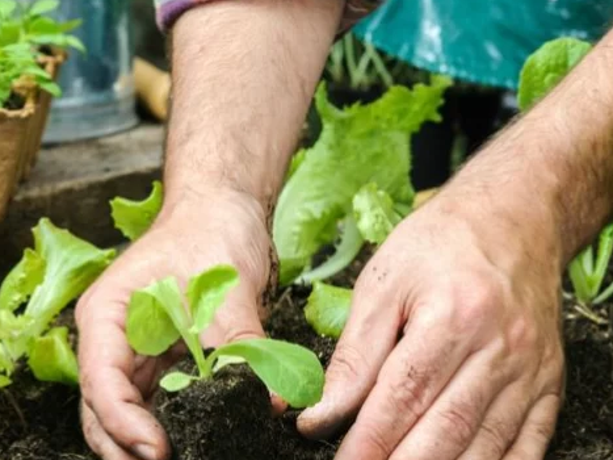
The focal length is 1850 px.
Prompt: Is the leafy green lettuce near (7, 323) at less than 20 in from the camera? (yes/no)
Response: No

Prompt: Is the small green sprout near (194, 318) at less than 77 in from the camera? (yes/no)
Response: Yes

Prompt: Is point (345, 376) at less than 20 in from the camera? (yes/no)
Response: No

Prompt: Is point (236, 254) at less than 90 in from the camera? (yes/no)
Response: Yes

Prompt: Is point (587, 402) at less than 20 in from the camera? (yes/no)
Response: No

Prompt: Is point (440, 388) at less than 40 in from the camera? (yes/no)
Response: Yes

